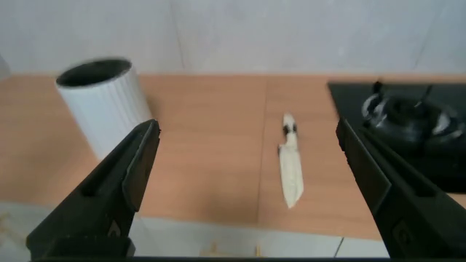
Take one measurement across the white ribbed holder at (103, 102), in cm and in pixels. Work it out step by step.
Actual size ≈ 13.3 cm
Opposite edges: (75, 119), (138, 83)
Apparent size = sqrt((138 - 75)^2 + (119 - 83)^2) = 73 px
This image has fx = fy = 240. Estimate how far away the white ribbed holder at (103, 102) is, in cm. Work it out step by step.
Distance from the camera = focal length * actual size / apparent size = 240 * 13.3 / 73 = 43.7 cm
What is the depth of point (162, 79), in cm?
86.2
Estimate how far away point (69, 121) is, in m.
0.693
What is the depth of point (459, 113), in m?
0.612
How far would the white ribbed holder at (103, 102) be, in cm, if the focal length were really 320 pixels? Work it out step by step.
Distance from the camera = focal length * actual size / apparent size = 320 * 13.3 / 73 = 58.3 cm
